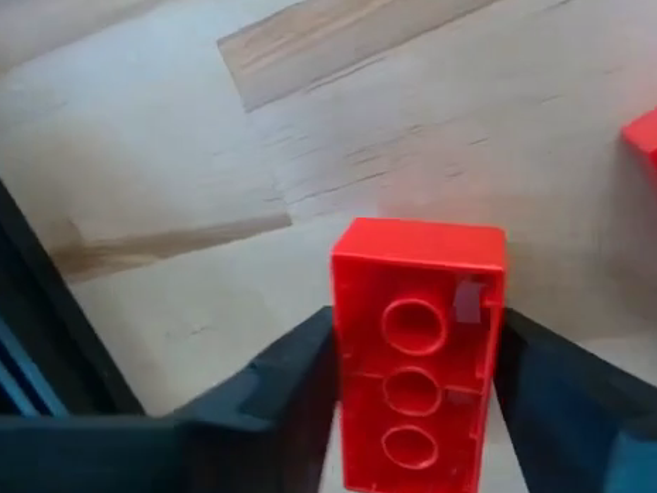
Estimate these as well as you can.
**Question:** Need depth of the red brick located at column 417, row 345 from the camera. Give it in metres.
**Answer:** Around 0.086 metres.

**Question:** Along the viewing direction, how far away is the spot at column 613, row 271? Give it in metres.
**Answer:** That's 0.094 metres.

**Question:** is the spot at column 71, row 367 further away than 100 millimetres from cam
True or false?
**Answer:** true

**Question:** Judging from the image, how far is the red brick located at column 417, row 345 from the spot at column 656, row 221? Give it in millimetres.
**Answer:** Straight line: 56 millimetres.

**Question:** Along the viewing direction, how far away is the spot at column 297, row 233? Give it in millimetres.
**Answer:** About 117 millimetres from the camera.

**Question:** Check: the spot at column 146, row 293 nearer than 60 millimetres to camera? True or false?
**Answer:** false

